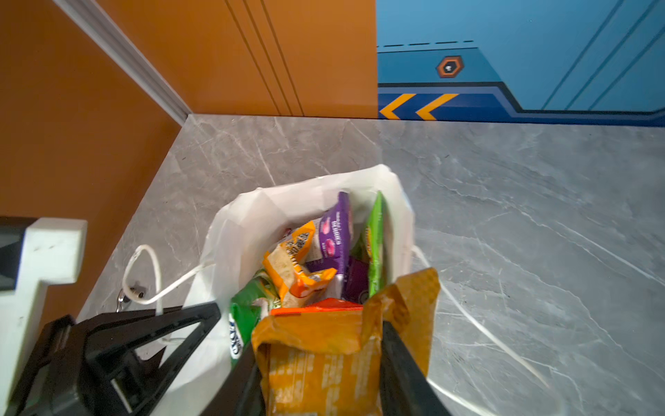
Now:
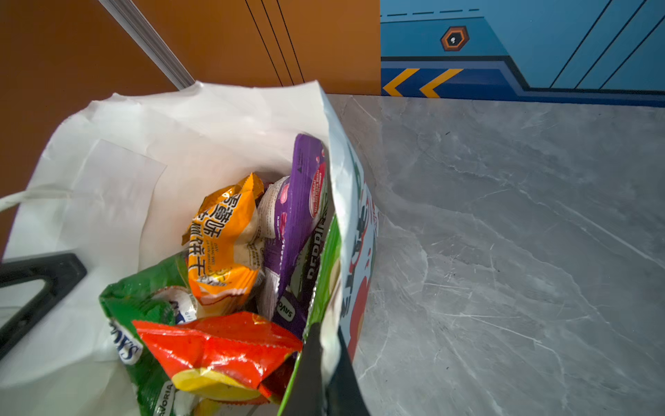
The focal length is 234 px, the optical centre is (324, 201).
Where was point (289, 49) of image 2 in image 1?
[285, 77]
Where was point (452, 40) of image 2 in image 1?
[447, 68]
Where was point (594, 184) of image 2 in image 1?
[592, 204]
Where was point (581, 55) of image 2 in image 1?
[570, 81]
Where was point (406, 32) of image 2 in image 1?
[403, 61]
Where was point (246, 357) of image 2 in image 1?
moved
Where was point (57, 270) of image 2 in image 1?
moved
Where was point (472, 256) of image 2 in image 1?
[481, 282]
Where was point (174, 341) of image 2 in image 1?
moved
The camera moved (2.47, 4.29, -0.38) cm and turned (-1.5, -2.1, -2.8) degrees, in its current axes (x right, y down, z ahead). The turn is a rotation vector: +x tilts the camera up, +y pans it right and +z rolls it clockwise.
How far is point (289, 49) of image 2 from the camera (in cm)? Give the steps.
Match in image 1: (285, 77)
Lens distortion: small, but non-square pixels can throw off triangulation
Depth by eye ≈ 55.0 cm
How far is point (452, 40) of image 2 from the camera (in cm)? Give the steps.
Match in image 1: (447, 68)
Lens distortion: small, but non-square pixels can throw off triangulation
Depth by eye ≈ 42.9 cm
